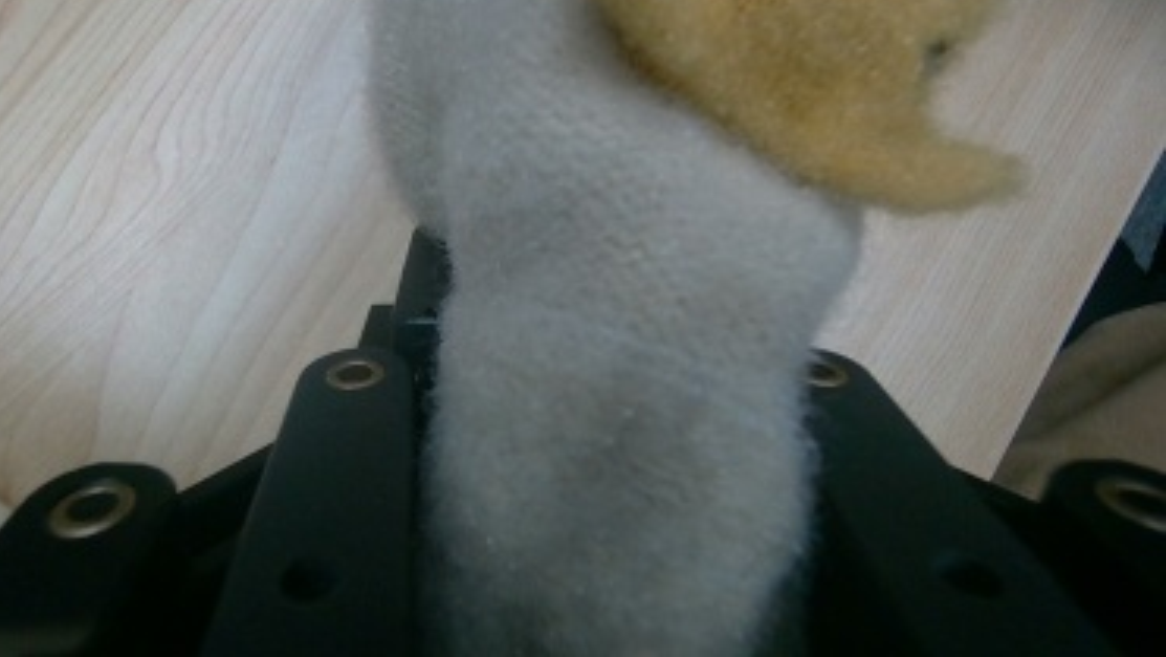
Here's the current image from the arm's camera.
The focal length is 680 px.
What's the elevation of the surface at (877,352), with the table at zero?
0.0 centimeters.

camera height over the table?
21.6 centimeters.

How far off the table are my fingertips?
11.2 centimeters.

